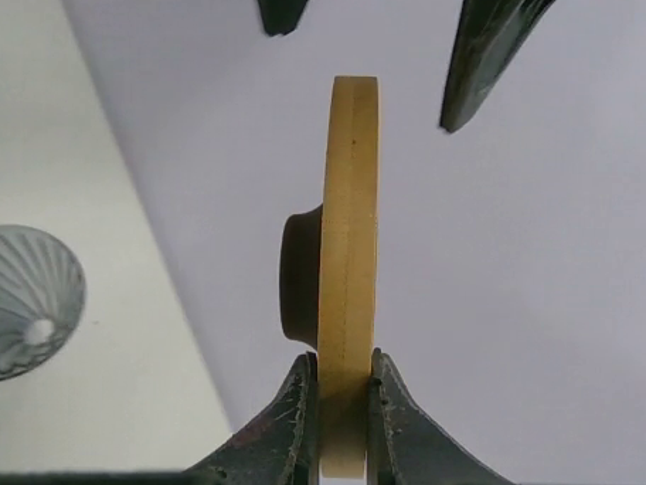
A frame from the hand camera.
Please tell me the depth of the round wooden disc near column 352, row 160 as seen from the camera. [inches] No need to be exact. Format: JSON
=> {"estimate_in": 5}
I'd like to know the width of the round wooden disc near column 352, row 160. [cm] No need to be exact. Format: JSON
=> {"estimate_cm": 1}
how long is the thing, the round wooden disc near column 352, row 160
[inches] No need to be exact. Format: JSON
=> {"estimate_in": 4}
